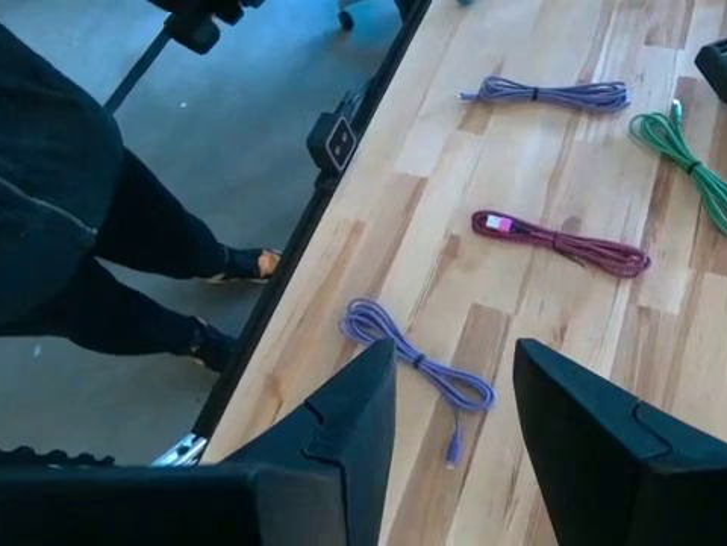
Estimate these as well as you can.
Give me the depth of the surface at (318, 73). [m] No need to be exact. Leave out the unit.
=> 1.80
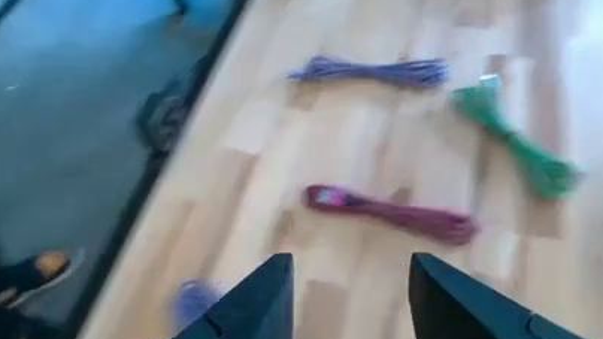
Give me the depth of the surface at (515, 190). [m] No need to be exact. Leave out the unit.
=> 0.47
